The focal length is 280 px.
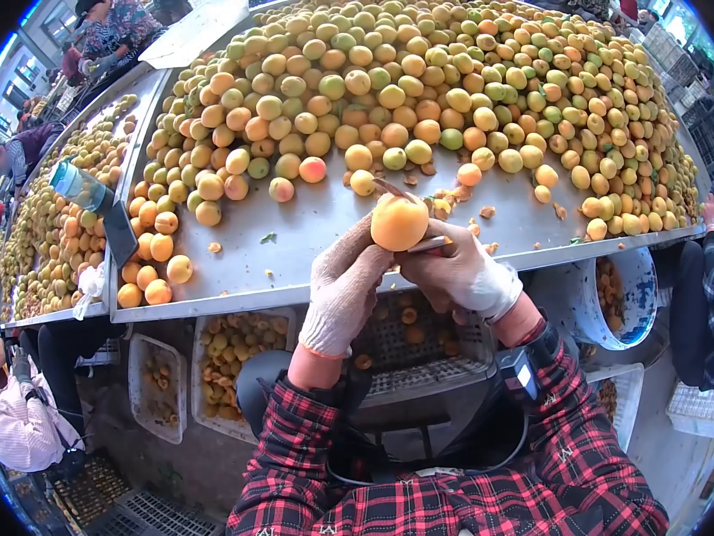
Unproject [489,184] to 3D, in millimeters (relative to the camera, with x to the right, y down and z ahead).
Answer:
(249, -158, 457)

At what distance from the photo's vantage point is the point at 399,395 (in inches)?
19.22

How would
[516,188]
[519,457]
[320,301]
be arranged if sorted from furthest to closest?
[516,188] > [519,457] > [320,301]

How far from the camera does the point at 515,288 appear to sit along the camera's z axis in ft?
0.801

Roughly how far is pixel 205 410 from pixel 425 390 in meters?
0.699

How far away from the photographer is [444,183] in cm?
47.7

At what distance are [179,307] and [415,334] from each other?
0.624 meters

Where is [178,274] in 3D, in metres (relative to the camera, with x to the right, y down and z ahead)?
(-0.322, 0.011, 0.420)

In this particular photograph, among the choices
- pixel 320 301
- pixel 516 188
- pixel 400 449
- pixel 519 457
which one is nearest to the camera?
pixel 320 301

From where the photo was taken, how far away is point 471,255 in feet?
0.766

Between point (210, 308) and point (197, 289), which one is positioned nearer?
point (210, 308)

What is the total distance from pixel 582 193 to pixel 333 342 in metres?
0.602

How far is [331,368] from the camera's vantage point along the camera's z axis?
10.79 inches

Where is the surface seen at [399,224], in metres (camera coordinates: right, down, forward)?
(0.033, -0.035, 0.215)

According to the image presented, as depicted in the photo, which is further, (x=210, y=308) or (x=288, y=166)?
(x=288, y=166)

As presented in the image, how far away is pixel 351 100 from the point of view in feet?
1.543

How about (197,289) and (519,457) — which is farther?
(197,289)

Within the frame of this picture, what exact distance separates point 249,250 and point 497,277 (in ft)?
1.270

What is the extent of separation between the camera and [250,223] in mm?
469

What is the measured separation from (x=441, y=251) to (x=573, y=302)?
538 mm

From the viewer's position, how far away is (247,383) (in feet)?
1.141

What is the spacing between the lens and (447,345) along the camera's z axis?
74.9 cm

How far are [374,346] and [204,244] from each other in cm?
53.8
